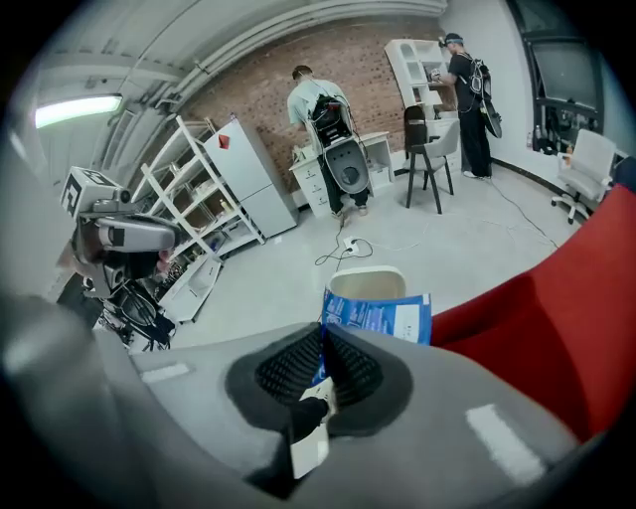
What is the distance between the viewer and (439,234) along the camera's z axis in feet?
3.480

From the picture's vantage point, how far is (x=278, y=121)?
1.566 meters

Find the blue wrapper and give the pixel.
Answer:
[383,316]

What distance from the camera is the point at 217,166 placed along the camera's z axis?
1362 millimetres

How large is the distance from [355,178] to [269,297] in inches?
52.20

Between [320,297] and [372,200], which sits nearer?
[320,297]

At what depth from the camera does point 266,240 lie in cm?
218.3

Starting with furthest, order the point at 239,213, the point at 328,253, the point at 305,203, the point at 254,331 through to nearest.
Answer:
the point at 305,203 > the point at 239,213 > the point at 328,253 > the point at 254,331

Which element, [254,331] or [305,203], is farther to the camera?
[305,203]

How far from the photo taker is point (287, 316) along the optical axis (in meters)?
1.134

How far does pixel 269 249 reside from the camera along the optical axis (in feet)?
6.455

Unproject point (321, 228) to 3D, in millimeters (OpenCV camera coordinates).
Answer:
(-1, -272, 1815)

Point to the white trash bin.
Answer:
(365, 282)

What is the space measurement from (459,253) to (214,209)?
3.249 meters

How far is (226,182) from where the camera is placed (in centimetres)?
149.8

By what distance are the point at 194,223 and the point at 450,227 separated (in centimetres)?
373.6

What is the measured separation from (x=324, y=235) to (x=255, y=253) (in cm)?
106.5

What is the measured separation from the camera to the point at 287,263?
5.226 feet

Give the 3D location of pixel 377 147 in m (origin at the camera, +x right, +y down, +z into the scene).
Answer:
(0.722, -1.338, 1.662)
